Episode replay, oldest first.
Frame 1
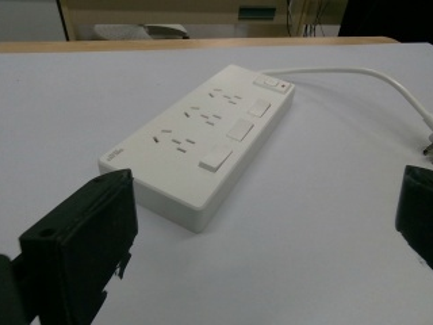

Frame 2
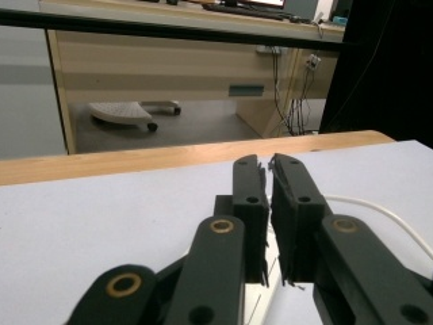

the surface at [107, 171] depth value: 0.435 m
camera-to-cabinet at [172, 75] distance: 1.465 m
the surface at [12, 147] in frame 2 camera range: 1.346 m
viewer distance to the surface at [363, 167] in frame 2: 0.495 m
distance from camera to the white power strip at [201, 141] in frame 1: 0.237 m
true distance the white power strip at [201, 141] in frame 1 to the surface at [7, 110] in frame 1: 0.195 m
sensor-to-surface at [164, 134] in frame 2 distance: 1.892 m
